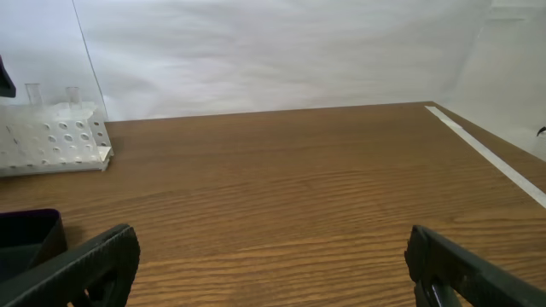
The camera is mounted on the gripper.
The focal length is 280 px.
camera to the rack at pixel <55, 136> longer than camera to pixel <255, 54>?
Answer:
no
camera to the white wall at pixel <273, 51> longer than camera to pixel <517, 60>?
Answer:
no
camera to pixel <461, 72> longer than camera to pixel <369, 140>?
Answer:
yes
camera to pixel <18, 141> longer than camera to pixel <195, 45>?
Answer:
no
